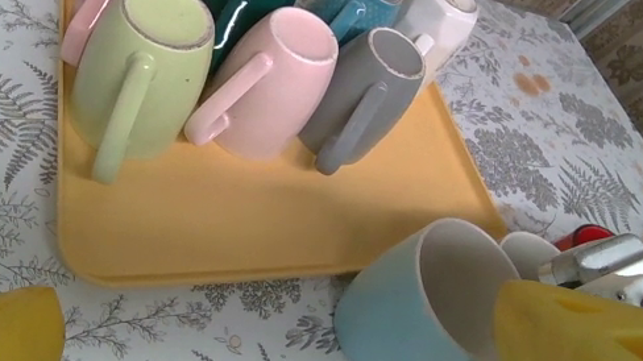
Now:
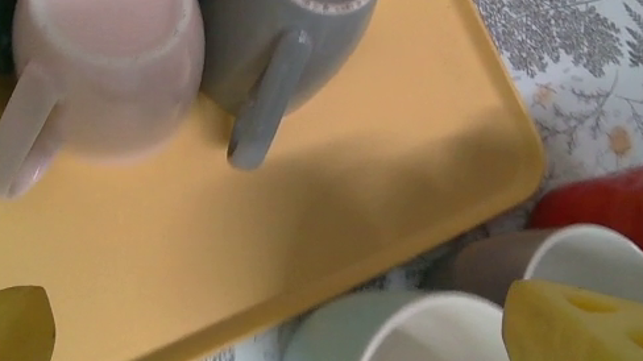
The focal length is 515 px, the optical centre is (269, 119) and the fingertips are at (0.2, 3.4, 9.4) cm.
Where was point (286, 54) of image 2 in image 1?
[371, 96]
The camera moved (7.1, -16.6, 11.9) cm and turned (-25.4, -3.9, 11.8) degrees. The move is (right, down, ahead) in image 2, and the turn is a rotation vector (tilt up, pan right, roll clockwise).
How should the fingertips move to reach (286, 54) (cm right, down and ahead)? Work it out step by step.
Same point in image 1: (371, 96)
Lens distortion: small
Without the rotation = (371, 96) rotated by (25.4, 3.9, -11.8) degrees = (391, -185)
Shift in y = -185 - 54 = -239 px
Pixels from centre = -185 - 119 = -304 px
Depth = (focal length * move down - pixels from centre * move ahead) / shift = (515 * (-16.6) - (-304) * 11.9) / (-239) = (-8549 - (-3617.6)) / (-239) = -4931.4 / (-239) = 20.6 cm
Right of the camera = (x - centre x) * depth / focal length = (286 - 269) * 20.6 / 515 = 0.7 cm
Down from the camera = (y - centre y) * depth / focal length = (54 - 119) * 20.6 / 515 = -2.6 cm
From the fingertips = (right, down, depth) - fingertips = (0.7, -2.6, 20.6) - (0.2, 3.4, 9.4) = (0.5, -6.0, 11.2) cm
Is that point where the fingertips would close? no
